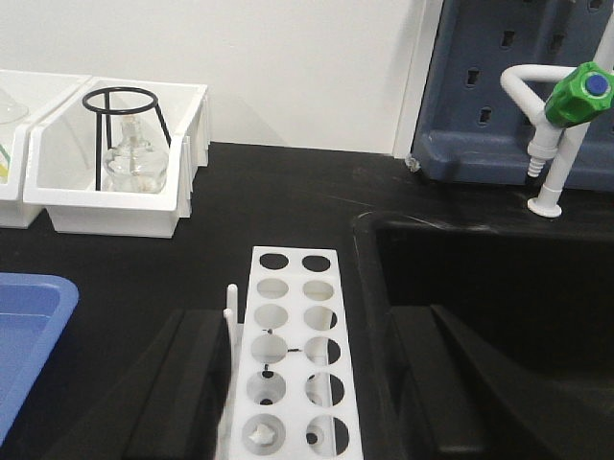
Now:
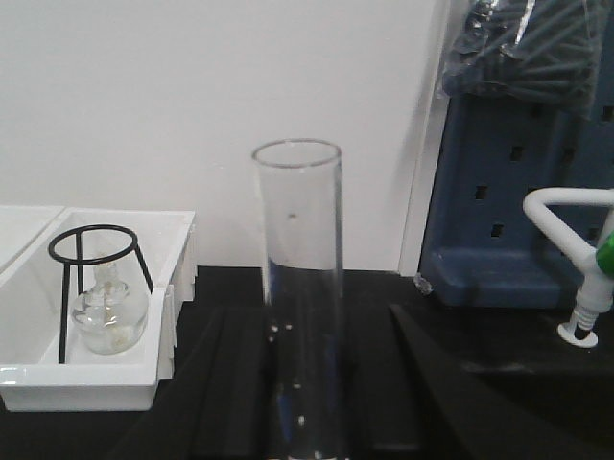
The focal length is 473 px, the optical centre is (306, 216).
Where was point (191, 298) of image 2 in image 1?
[205, 163]
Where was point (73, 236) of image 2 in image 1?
[102, 95]
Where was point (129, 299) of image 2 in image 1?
[151, 154]
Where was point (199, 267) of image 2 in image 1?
[212, 142]
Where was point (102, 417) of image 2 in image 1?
[132, 241]
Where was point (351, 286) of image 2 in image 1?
[347, 163]
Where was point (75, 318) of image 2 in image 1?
[107, 166]
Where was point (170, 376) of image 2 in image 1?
[188, 215]
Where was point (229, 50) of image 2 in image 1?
out of view
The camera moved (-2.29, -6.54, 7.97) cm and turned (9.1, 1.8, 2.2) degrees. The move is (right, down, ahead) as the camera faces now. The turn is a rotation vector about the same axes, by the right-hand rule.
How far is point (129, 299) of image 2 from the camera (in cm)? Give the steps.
Match in image 1: (151, 154)
Lens distortion: small
Without the rotation = (151, 154) rotated by (-9.1, -1.8, -2.2) degrees = (135, 235)
Disparity in y = 235 - 299 = -64 px
Pixels from centre = 235 - 216 = 19 px
Depth = (focal length * move down - pixels from centre * move ahead) / disparity = (473 * (-6.54) - 19 * 7.97) / (-64) = (-3093.42 - 151.43) / (-64) = -3244.85 / (-64) = 50.7 cm
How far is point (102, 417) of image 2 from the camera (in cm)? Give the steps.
Match in image 1: (132, 241)
Lens distortion: small
Without the rotation = (132, 241) rotated by (-9.1, -1.8, -2.2) degrees = (113, 326)
Disparity in y = 326 - 417 = -91 px
Pixels from centre = 326 - 216 = 110 px
Depth = (focal length * move down - pixels from centre * move ahead) / disparity = (473 * (-6.54) - 110 * 7.97) / (-91) = (-3093.42 - 876.7) / (-91) = -3970.12 / (-91) = 43.6 cm
